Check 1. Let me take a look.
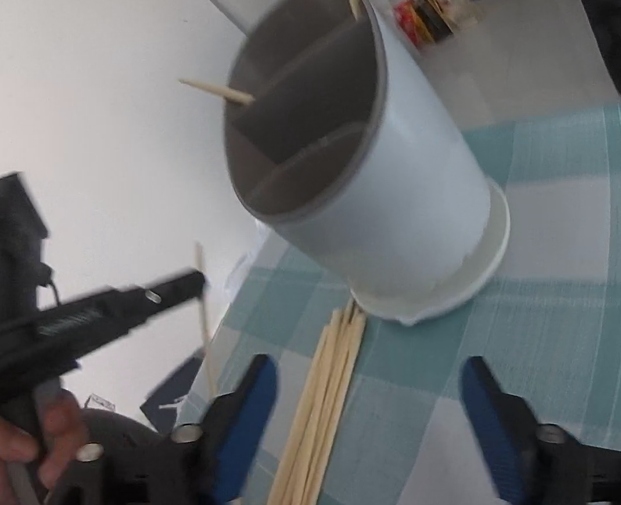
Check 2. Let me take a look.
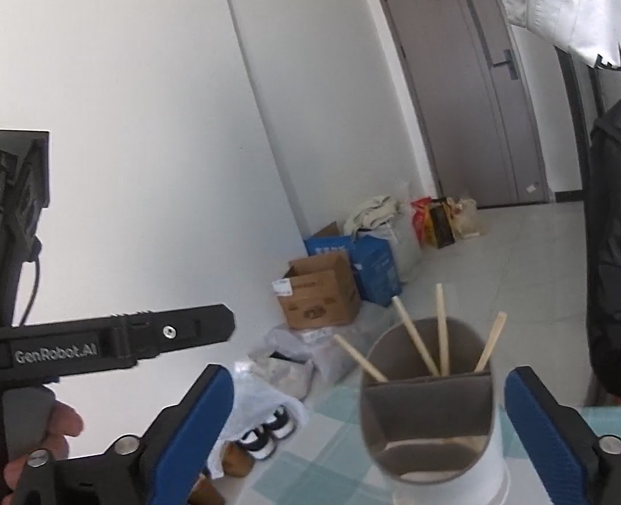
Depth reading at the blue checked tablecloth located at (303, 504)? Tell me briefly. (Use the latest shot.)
It's about 32.4 centimetres away.
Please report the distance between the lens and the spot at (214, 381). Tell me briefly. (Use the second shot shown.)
The camera is 10.3 centimetres from the spot at (214, 381).
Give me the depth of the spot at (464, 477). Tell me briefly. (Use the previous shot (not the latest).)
Maybe 12.6 centimetres.
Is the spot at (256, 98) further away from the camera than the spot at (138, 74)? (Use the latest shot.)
yes
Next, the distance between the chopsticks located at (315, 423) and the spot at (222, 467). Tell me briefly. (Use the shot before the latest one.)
Close to 14.4 centimetres.
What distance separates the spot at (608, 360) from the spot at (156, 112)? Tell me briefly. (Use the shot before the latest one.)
Straight line: 121.7 centimetres.
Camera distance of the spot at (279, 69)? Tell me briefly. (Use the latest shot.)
The spot at (279, 69) sits about 151.9 centimetres away.
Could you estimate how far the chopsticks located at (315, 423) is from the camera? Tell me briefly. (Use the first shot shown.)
The depth is 20.1 centimetres.
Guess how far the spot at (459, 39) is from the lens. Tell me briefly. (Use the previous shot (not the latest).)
It's about 143.4 centimetres away.
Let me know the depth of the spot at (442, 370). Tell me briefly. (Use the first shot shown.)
Depth: 16.9 centimetres.
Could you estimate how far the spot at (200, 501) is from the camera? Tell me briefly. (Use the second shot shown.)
Estimated at 76.2 centimetres.
